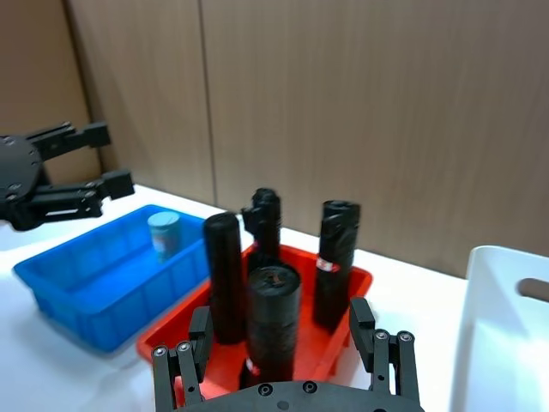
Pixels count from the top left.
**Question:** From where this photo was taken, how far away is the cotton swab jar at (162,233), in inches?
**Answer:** 20.6 inches

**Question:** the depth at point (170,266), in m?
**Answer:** 0.452 meters

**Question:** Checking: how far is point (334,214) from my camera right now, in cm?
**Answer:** 38.8 centimeters

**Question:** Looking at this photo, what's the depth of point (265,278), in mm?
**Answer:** 275 millimeters

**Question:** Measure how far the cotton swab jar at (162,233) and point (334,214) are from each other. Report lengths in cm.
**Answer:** 27.9 centimeters

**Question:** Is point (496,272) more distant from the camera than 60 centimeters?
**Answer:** No

